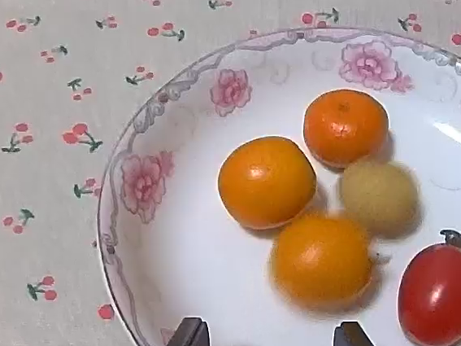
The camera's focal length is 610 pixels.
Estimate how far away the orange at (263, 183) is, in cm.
22.5
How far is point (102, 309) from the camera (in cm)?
21.6
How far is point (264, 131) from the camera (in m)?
0.259
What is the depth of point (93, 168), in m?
0.254
